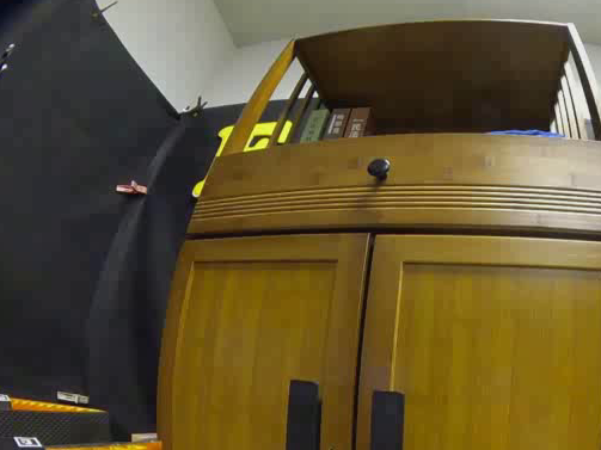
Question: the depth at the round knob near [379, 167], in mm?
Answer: About 432 millimeters from the camera.

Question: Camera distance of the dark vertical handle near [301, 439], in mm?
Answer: 300 millimeters.

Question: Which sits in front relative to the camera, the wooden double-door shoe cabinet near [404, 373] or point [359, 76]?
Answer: Closer: the wooden double-door shoe cabinet near [404, 373]

